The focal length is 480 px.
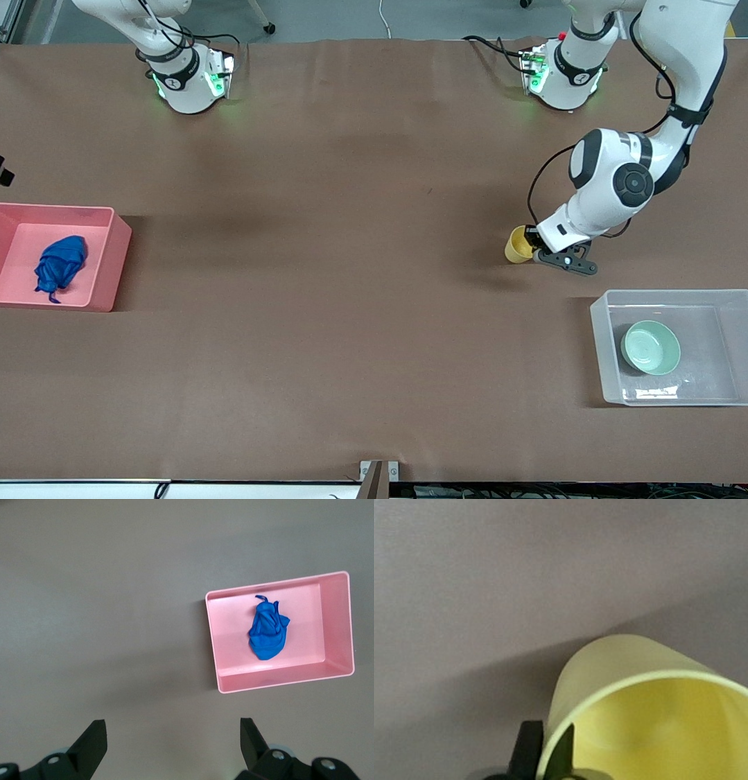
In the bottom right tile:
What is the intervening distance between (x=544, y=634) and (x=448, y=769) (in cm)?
7.6

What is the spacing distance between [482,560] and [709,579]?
102 millimetres

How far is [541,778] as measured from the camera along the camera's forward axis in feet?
0.433

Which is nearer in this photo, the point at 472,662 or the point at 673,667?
the point at 673,667

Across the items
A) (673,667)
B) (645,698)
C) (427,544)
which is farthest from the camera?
(645,698)

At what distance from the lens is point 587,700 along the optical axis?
0.130m

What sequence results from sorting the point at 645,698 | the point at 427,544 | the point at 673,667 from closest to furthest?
the point at 673,667 < the point at 427,544 < the point at 645,698

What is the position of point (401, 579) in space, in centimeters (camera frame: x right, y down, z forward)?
(-6.7, -2.6, 20.1)

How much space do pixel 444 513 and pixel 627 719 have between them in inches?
4.79

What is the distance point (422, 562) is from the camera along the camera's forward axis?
200 millimetres

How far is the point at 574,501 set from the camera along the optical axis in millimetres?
199

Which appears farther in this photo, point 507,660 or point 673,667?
point 507,660

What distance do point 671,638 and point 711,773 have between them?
0.062m

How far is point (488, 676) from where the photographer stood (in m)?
0.216

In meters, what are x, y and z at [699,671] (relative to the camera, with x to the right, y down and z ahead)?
(0.039, 0.009, 0.134)

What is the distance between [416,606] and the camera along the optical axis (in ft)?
0.672

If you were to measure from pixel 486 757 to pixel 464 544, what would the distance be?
0.318ft

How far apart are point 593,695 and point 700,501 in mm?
118

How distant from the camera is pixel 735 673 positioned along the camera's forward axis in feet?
0.743

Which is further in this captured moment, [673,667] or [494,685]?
[494,685]

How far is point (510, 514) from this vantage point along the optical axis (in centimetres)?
19.8

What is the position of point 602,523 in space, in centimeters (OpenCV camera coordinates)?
(1.8, -5.1, 20.3)

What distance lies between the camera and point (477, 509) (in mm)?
197
